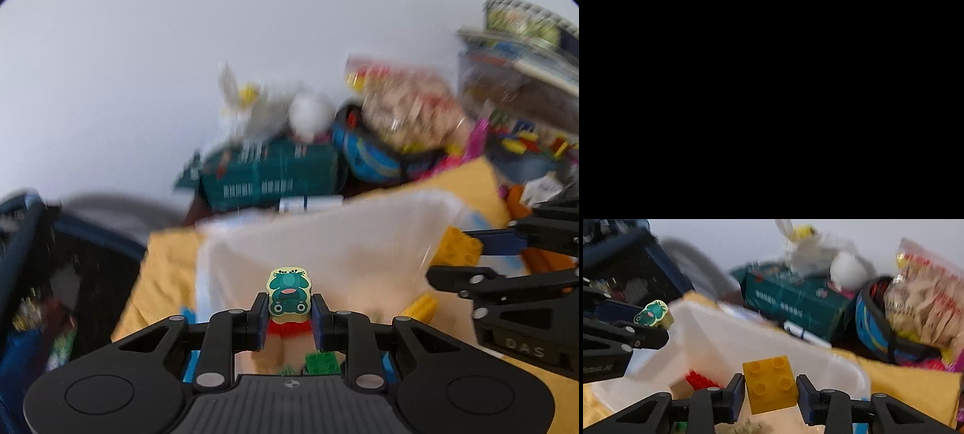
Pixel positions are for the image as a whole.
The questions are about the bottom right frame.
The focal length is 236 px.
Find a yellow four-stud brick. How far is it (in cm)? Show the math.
Pixel: (769, 383)
Edge pixels: (766, 359), (776, 410)
Apparent size = √((776 - 766)² + (410 - 359)²) = 52 px
True size ≈ 2.8 cm
Depth = focal length · true size / apparent size = 236 · 2.8 / 52 = 12.7 cm
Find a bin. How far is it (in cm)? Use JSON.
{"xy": [717, 340], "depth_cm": 30.9}
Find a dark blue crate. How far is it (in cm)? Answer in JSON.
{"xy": [625, 260], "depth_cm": 53.3}
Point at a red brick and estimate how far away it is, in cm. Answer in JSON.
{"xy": [700, 380], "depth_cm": 33.8}
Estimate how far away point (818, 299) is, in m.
0.481
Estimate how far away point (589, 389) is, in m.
0.289
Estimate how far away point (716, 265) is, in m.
0.890
